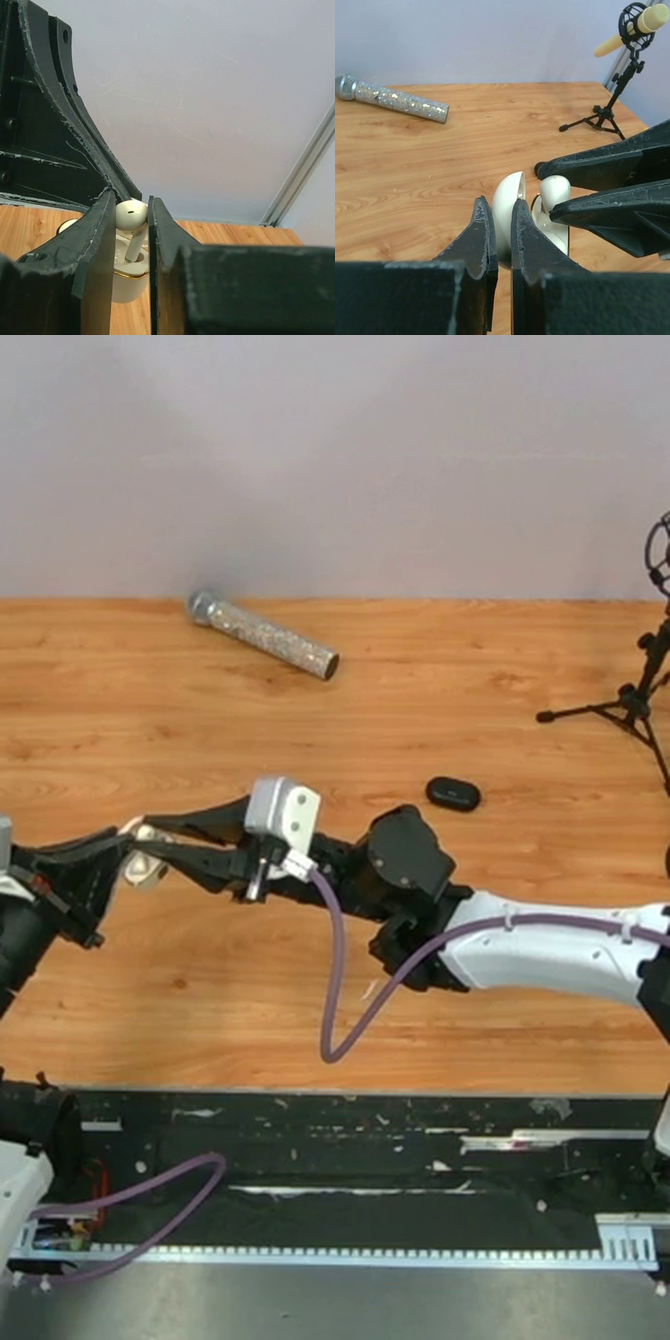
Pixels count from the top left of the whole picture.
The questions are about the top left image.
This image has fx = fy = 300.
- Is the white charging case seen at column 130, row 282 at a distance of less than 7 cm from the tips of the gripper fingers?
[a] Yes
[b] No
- [a]
